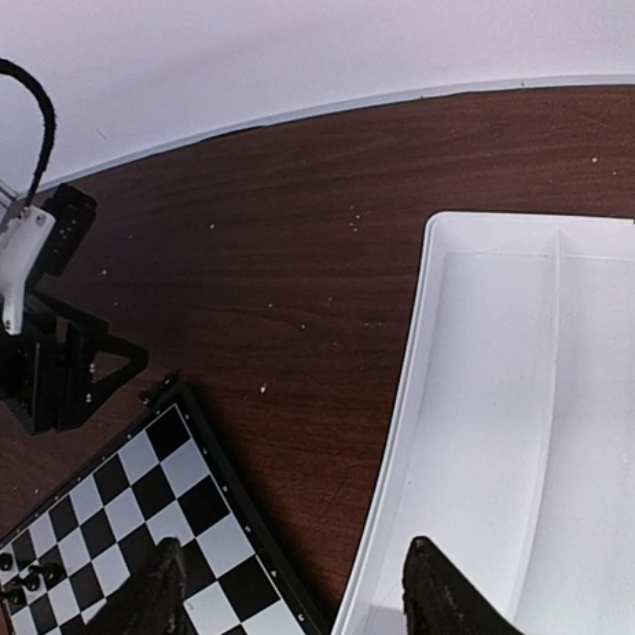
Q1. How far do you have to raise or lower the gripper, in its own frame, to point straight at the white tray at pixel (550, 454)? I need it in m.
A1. 0.08m down

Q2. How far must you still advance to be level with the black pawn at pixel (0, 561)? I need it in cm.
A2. ~14cm

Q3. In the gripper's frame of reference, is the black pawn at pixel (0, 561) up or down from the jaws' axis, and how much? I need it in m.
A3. 0.25m down

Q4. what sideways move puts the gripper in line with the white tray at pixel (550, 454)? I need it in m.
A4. 0.15m to the right

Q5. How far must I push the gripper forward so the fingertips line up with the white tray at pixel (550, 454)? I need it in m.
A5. ~0.11m

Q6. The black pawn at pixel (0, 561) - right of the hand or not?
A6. no

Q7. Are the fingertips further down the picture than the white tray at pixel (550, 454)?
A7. yes

